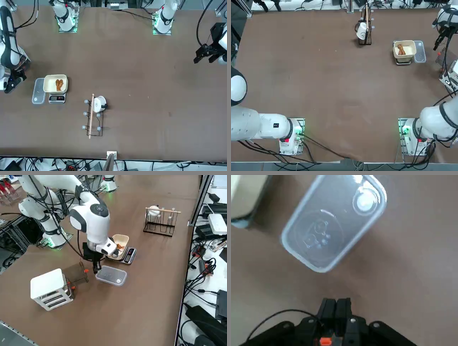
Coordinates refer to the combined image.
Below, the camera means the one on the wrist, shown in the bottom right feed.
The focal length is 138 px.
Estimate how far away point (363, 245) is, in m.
0.251
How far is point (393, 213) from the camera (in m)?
0.227
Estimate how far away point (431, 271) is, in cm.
26.0
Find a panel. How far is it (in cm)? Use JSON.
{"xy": [334, 224], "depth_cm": 24.1}
